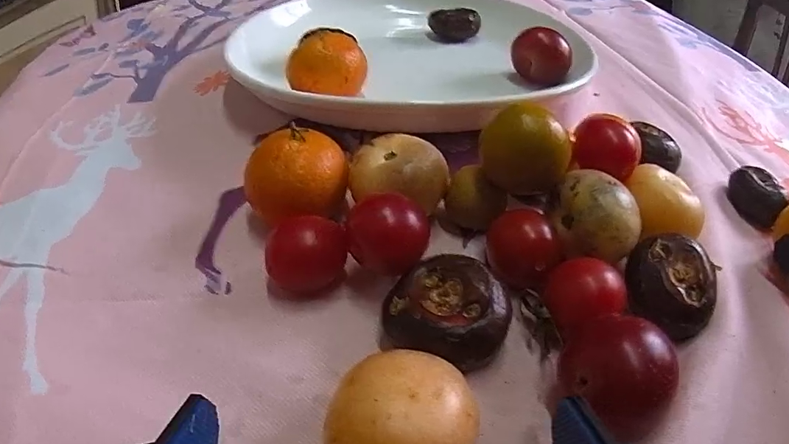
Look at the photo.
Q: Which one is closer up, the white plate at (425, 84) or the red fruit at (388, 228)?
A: red fruit
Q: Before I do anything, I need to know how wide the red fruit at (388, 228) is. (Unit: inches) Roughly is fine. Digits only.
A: 1
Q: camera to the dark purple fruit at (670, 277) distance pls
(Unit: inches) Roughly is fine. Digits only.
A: 6
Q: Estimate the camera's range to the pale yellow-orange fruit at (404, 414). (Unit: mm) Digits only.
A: 109
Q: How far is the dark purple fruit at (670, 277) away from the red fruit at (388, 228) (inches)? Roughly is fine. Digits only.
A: 4
